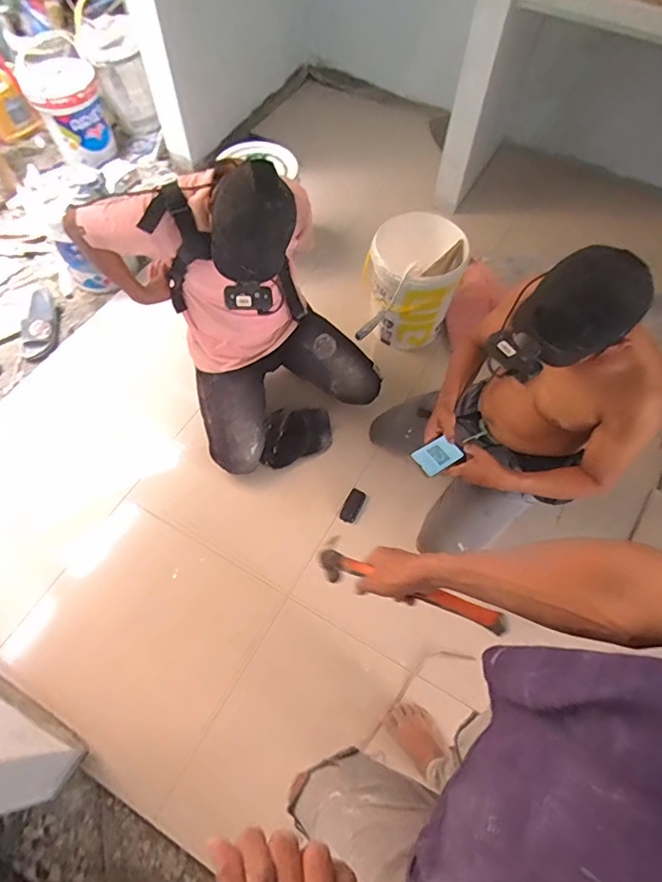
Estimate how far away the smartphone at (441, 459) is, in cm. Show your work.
Opposite edges: (420, 468), (460, 447)
Real size across the view ≈ 10.6 cm
Size in pixels = sqrt((460 - 420)^2 + (468 - 447)^2) = 45 px
Focal length ≈ 500 px
Depth = focal length * real size / size in pixels = 500 * 10.6 / 45 = 117.8 cm
